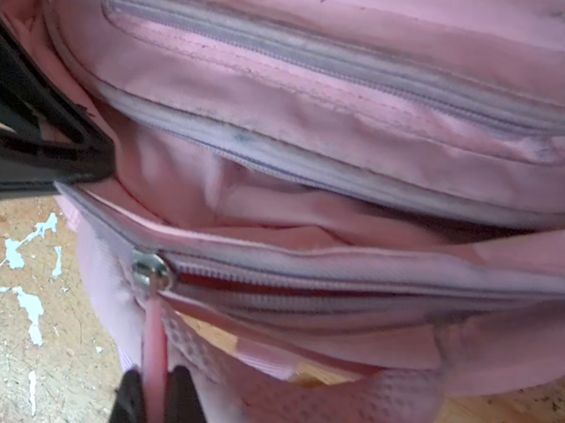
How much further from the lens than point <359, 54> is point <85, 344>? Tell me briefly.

About 5.8 centimeters.

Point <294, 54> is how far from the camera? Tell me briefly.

Close to 15.3 centimeters.

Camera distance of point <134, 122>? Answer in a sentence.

It's roughly 14.6 centimeters from the lens.

